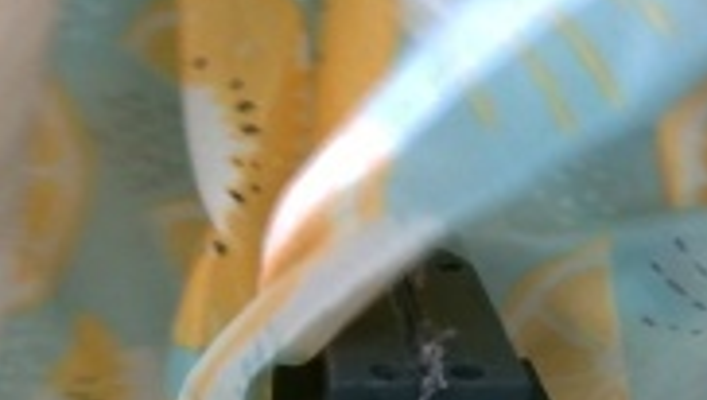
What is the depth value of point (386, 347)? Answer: 3.5 in
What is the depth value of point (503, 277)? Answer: 5.0 in
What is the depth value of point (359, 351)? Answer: 3.5 in
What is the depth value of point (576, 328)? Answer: 4.9 in
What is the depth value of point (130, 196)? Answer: 6.2 in
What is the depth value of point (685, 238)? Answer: 5.0 in
